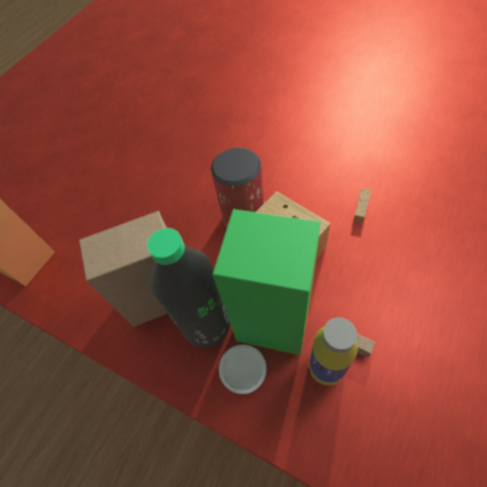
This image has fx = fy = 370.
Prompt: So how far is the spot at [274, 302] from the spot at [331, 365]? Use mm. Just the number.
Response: 93

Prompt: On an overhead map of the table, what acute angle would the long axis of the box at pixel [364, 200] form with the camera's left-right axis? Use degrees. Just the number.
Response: 70

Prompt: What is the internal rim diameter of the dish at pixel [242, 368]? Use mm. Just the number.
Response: 50

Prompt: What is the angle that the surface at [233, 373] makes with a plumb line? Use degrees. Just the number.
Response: 90

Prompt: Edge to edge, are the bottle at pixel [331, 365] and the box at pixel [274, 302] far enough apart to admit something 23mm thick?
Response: Nope.

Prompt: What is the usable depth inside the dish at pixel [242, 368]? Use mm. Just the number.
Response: 11

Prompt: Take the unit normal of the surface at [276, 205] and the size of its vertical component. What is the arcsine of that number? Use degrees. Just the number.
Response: 90

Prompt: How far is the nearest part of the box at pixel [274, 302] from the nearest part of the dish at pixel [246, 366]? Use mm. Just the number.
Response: 6

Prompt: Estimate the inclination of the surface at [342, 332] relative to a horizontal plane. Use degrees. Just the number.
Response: 0

